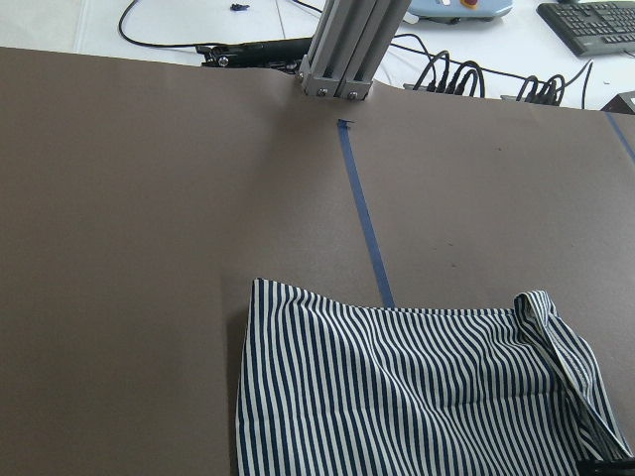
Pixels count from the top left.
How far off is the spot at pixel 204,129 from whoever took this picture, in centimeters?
39.3 cm from the camera.

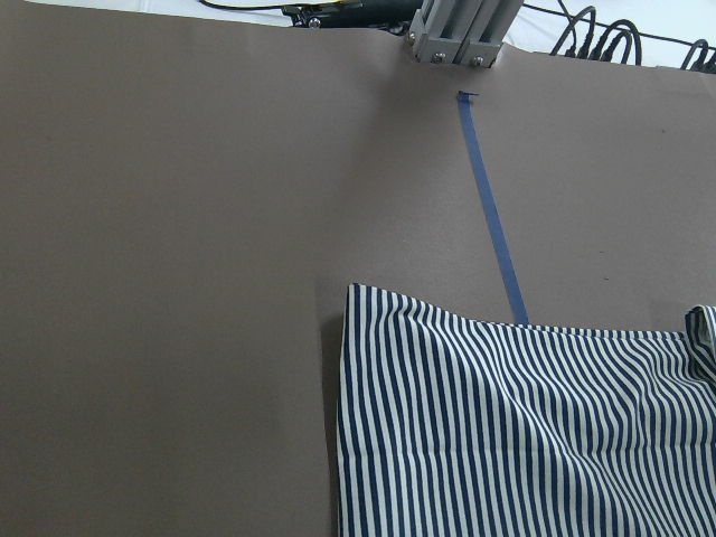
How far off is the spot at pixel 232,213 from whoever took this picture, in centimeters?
31.3 cm from the camera.

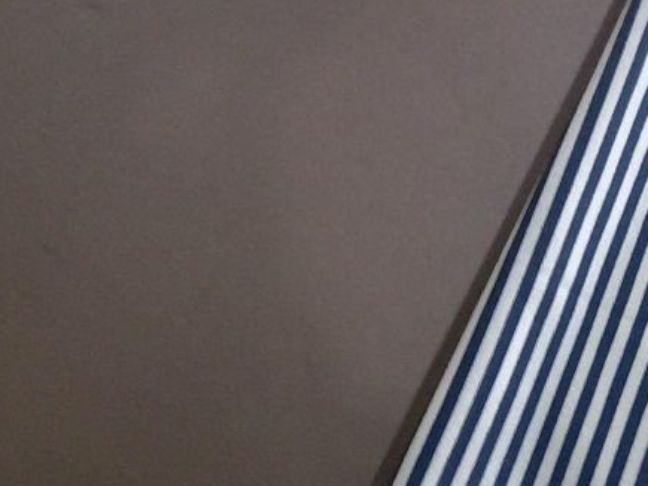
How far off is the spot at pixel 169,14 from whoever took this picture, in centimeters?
18.8 cm from the camera.

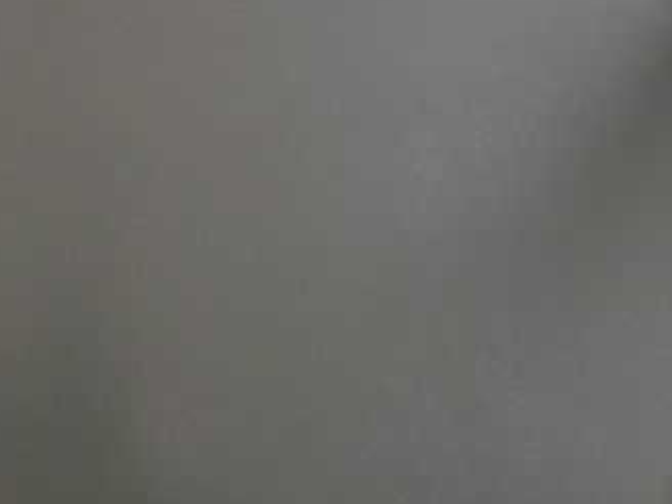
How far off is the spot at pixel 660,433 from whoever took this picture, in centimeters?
29.1 cm from the camera.

